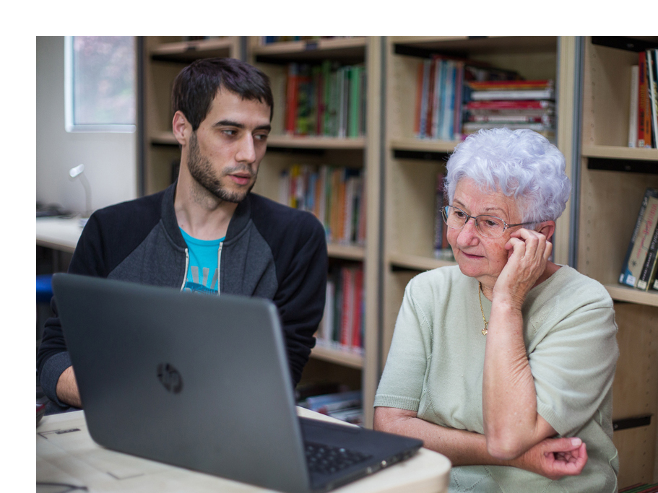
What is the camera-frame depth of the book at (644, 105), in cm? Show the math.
Edges: (645, 52), (643, 147)
Physical size across the view ~ 25.4 cm
Size in pixels = sqrt((645 - 643)**2 + (147 - 52)**2) = 95 px
Focal length ~ 750 px
Depth = focal length * physical size / size in pixels = 750 * 25.4 / 95 = 200.5 cm
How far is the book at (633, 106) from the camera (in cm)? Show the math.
Edges: (636, 65), (632, 147)
Physical size across the view ~ 22.6 cm
Size in pixels = sqrt((636 - 632)**2 + (147 - 65)**2) = 82 px
Depth = focal length * physical size / size in pixels = 750 * 22.6 / 82 = 206.7 cm
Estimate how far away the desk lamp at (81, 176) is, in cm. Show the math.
Edges: (73, 167), (85, 225)
Physical size across the view ~ 36.5 cm
Size in pixels = sqrt((85 - 73)**2 + (225 - 167)**2) = 59 px
Depth = focal length * physical size / size in pixels = 750 * 36.5 / 59 = 464.0 cm
